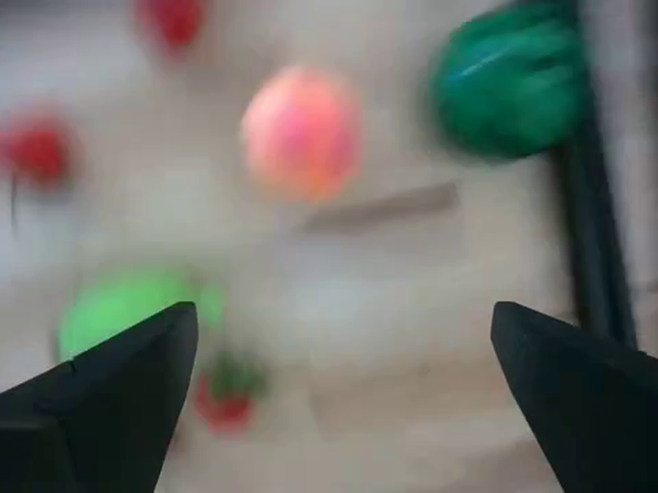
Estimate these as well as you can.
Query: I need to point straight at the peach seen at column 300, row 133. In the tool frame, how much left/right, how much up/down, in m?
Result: Move 0.017 m left and 0.034 m up.
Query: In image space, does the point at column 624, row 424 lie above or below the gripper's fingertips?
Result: In the photo, the point at column 624, row 424 is below the gripper's fingertips.
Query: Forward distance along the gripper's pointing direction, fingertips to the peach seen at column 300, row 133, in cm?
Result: 9.3 cm from the fingertips.
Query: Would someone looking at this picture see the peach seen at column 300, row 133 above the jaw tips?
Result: Yes.
